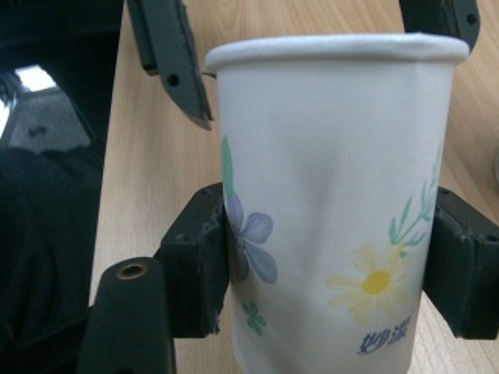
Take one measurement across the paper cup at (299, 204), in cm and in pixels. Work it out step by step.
Real size ≈ 4.5 cm
Edges: (226, 204), (434, 204)
Apparent size = 434 - 226 = 208 px
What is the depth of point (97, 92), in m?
0.407
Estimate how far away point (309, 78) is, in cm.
5.7
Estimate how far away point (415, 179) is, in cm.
6.6
